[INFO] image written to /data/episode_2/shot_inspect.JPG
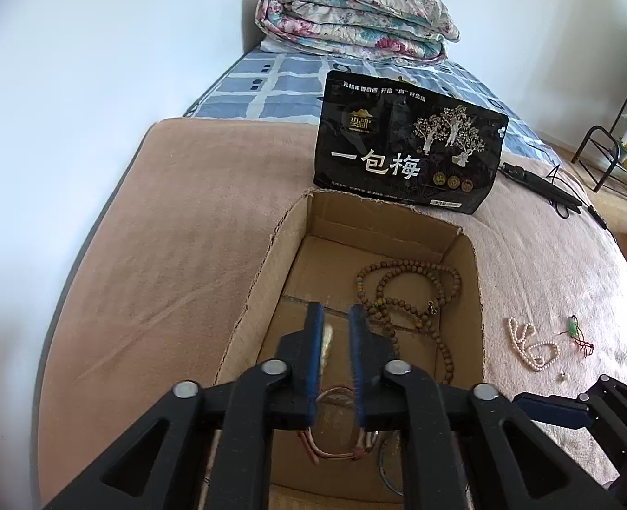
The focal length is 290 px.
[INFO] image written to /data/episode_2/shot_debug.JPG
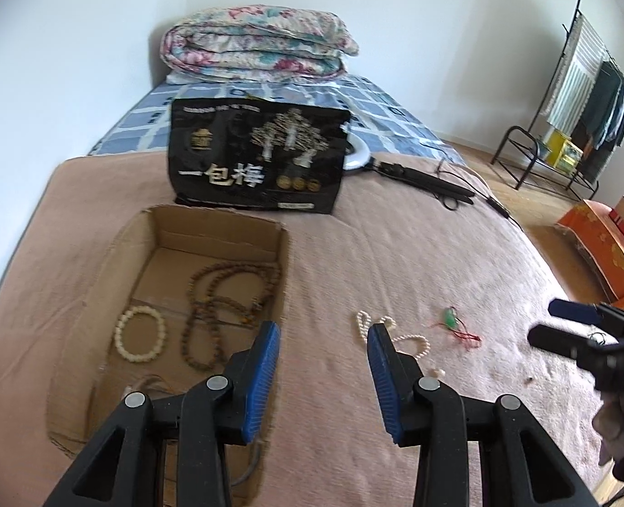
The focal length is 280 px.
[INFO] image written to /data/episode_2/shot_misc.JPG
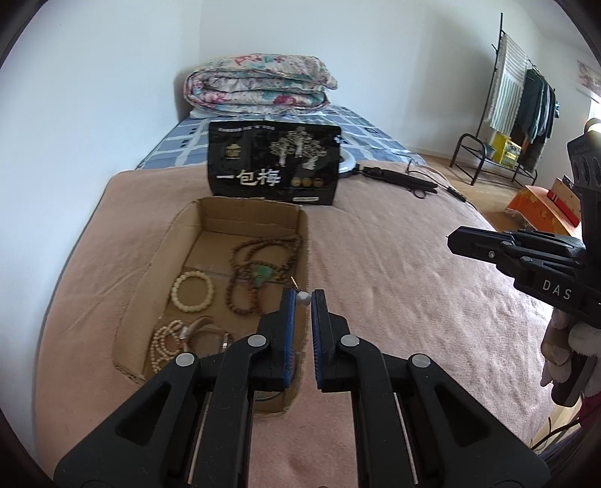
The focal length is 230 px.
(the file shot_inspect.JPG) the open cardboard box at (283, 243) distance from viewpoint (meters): 0.246
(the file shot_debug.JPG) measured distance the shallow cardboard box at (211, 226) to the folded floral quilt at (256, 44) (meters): 0.901
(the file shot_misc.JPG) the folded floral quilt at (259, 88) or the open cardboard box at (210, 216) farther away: folded floral quilt
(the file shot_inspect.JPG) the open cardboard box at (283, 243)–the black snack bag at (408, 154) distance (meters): 0.191
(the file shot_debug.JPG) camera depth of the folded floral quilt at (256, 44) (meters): 0.804
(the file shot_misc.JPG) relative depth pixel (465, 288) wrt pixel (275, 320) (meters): 0.223
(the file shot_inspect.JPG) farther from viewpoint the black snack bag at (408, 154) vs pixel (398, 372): black snack bag at (408, 154)
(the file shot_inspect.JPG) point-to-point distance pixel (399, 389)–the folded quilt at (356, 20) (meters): 1.078
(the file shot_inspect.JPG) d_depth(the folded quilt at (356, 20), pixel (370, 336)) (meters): 0.636
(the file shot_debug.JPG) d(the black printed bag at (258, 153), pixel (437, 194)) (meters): 0.359
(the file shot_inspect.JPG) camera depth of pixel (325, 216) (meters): 0.286
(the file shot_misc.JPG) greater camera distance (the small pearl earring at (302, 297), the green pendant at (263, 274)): green pendant
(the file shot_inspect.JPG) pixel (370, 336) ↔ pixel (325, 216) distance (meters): 0.199
